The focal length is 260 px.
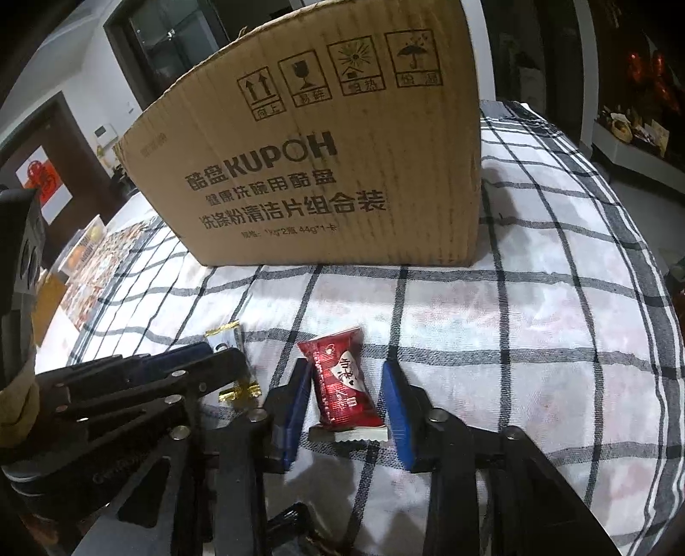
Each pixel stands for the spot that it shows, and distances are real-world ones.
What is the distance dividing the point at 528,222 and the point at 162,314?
326 mm

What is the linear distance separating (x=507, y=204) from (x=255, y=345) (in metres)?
0.212

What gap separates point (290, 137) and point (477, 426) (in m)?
0.155

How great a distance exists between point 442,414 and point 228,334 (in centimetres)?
13.6

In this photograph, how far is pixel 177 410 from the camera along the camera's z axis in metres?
0.071

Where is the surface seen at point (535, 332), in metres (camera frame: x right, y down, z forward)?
(0.100, 0.020, 0.113)

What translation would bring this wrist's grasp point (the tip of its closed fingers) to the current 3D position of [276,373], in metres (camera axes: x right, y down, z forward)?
(-0.041, 0.008, 0.014)

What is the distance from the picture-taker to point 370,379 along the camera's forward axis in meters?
0.127

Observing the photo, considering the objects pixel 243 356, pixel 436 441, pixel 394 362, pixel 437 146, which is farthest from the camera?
pixel 243 356

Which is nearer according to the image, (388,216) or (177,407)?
(177,407)

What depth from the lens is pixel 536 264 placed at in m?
0.135

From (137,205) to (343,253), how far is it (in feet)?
2.826

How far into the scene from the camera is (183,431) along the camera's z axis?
6.0 cm

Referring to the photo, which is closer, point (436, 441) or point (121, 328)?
point (436, 441)

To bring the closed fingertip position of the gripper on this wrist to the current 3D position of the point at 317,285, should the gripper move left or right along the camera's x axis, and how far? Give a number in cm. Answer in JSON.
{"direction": "left", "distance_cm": 2.0}

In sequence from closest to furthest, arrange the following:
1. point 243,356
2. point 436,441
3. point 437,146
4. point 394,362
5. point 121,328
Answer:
point 436,441 < point 437,146 < point 394,362 < point 243,356 < point 121,328

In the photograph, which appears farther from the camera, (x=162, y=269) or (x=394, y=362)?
(x=162, y=269)

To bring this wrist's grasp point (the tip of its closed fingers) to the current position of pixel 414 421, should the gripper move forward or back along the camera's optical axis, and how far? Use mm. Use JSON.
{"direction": "back", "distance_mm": 55}

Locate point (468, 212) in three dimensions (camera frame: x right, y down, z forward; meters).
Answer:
(0.059, -0.040, 0.115)

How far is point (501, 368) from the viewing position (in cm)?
10.9

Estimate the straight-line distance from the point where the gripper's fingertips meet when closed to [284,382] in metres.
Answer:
0.038

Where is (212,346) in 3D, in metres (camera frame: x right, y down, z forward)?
(-0.088, 0.034, 0.156)

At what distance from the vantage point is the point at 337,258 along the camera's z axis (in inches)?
6.76

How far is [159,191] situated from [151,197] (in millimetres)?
16

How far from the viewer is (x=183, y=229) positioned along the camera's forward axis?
0.593 feet

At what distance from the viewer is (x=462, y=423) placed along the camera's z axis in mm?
71

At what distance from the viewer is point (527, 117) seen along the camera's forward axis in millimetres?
276
